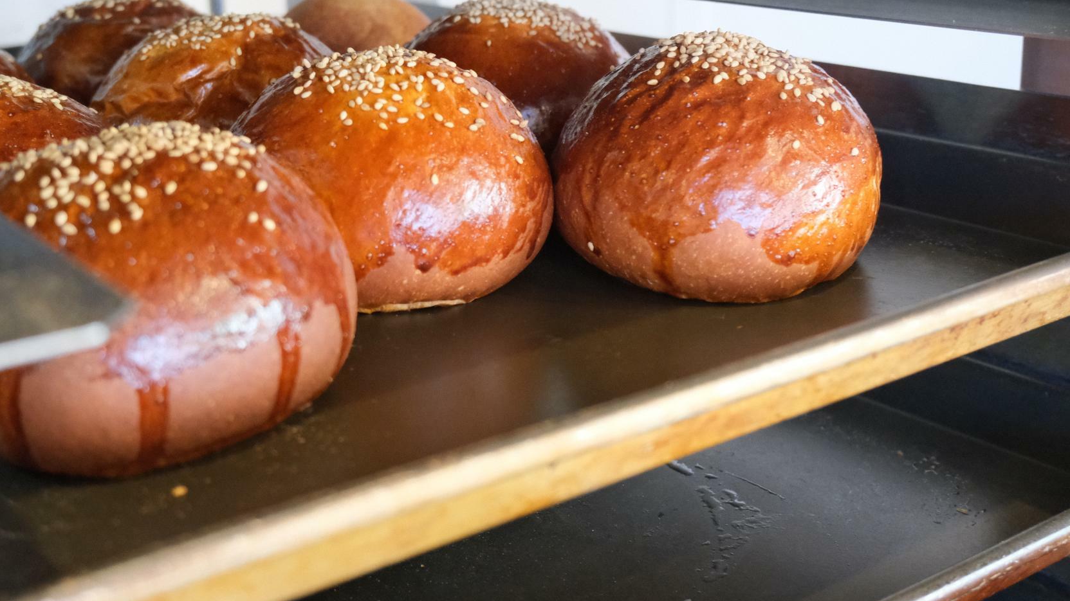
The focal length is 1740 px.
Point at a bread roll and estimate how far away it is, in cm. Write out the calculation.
Location: (190, 297)
Edge pixels: (16, 463), (290, 173)
Size in pixels = √((290 - 16)² + (463 - 173)²) = 399 px
Actual size ≈ 9.8 cm
Distance from the camera = focal length × actual size / size in pixels = 1740 × 9.8 / 399 = 42.7 cm
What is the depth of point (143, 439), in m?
0.422
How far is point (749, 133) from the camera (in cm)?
49.8
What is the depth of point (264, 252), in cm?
43.1
